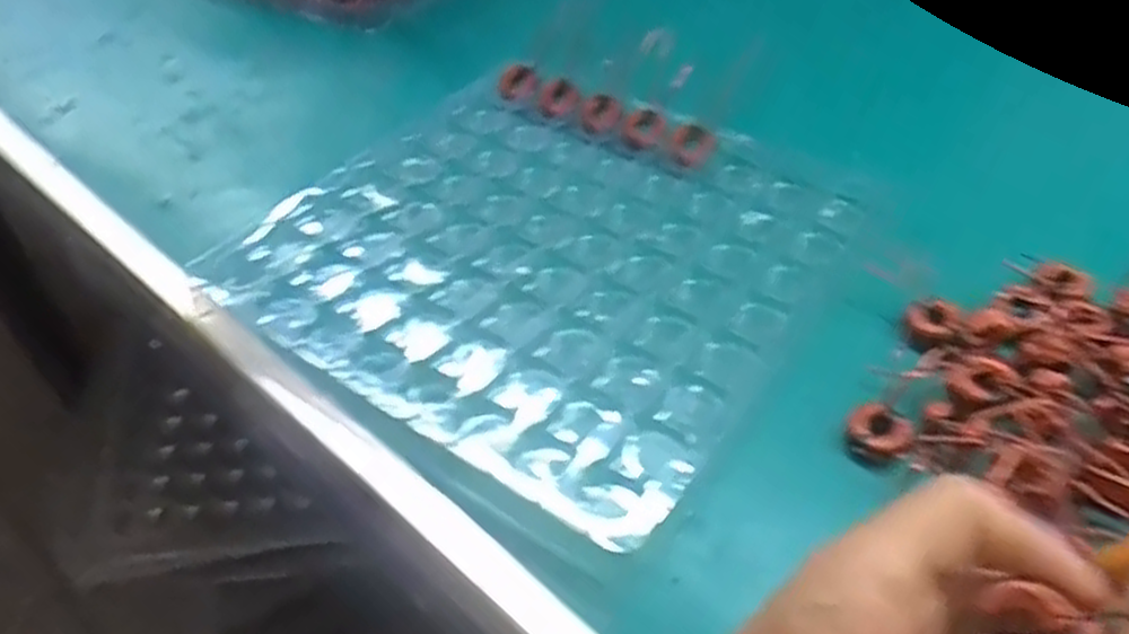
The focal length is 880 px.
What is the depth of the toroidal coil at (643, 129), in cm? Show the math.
Endpoints: (622, 128), (665, 128)
Real size: about 2.7 cm
Size in the image = 665 - 622 = 43 px
Distance = focal length * real size / size in the image = 880 * 2.7 / 43 = 55.3 cm
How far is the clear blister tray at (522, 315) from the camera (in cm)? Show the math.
Endpoints: (275, 204), (702, 473)
Real size: about 28.3 cm
Size in the image = sqrt((702 - 275)^2 + (473 - 204)^2) = 505 px
Distance = focal length * real size / size in the image = 880 * 28.3 / 505 = 49.3 cm
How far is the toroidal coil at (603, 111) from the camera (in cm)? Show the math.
Endpoints: (581, 114), (621, 114)
Real size: about 2.7 cm
Size in the image = 621 - 581 = 40 px
Distance = focal length * real size / size in the image = 880 * 2.7 / 40 = 59.4 cm
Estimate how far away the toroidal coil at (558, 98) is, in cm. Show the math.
Endpoints: (538, 98), (579, 98)
Real size: about 2.8 cm
Size in the image = 579 - 538 = 41 px
Distance = focal length * real size / size in the image = 880 * 2.8 / 41 = 60.1 cm
